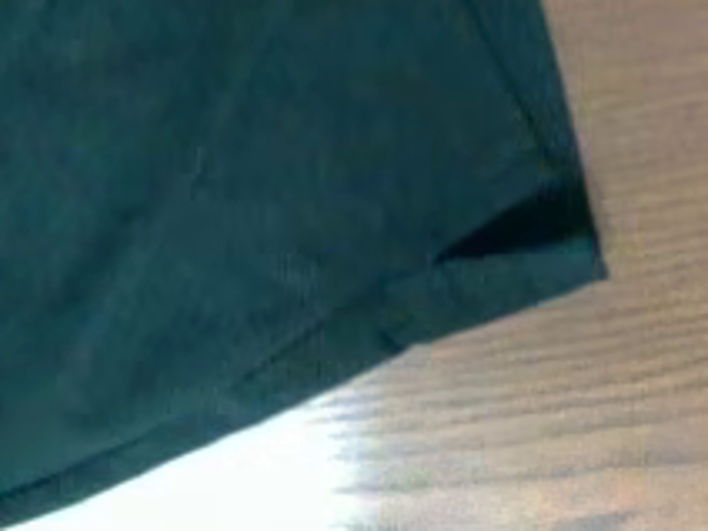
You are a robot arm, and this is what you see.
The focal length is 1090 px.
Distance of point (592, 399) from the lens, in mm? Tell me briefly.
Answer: The camera is separated from point (592, 399) by 344 mm.
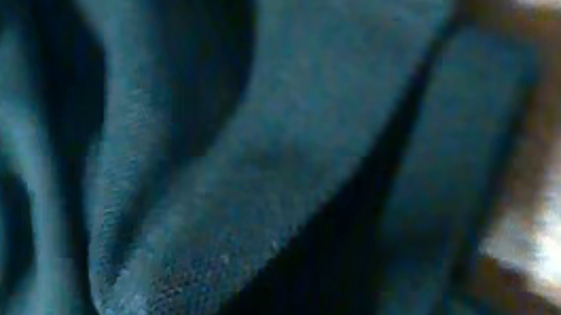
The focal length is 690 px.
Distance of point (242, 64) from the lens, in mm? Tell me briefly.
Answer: The camera is separated from point (242, 64) by 117 mm.
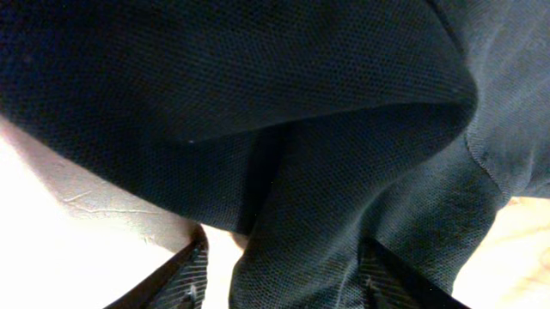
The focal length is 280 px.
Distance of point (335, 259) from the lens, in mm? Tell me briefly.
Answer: The camera is separated from point (335, 259) by 86 mm.
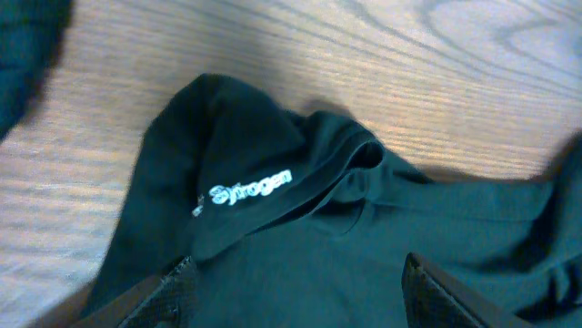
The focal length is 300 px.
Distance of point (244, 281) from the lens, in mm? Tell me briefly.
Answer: The camera is separated from point (244, 281) by 203 mm.
